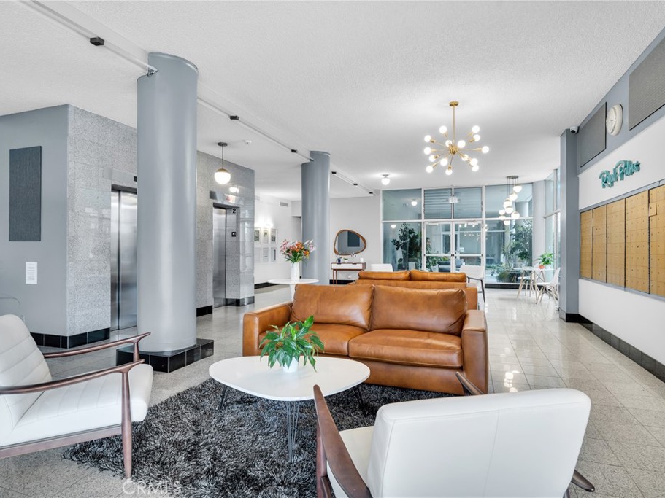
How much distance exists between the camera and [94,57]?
3.94 meters

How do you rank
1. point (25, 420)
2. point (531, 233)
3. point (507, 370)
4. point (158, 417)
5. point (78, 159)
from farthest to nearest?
point (531, 233) → point (78, 159) → point (507, 370) → point (158, 417) → point (25, 420)

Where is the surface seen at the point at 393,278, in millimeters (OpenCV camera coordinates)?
(914, 448, 5699)

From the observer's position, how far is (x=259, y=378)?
2511 millimetres

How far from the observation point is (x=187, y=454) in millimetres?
2368

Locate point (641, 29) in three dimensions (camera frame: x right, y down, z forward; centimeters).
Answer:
(297, -211, 359)

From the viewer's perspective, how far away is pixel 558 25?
349 centimetres

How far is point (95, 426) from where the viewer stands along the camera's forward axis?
2.18 metres

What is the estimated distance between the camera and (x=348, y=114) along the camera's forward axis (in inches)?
230

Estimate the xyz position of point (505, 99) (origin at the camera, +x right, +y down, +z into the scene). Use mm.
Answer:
(2394, -2066, 5206)

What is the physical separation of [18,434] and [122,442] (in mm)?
505

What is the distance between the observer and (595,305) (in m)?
5.60

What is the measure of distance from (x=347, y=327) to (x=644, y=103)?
13.1ft

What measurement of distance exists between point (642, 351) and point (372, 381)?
10.1 feet

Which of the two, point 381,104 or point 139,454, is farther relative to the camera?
point 381,104

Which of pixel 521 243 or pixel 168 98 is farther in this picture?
pixel 521 243

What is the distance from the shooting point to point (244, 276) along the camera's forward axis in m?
8.76

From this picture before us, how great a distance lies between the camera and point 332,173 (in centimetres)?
971

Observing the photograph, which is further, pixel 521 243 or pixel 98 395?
pixel 521 243

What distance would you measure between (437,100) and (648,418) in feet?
13.9

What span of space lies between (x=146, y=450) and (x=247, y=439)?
0.61 meters

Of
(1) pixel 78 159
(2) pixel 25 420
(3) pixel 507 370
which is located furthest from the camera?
(1) pixel 78 159

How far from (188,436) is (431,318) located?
2275mm
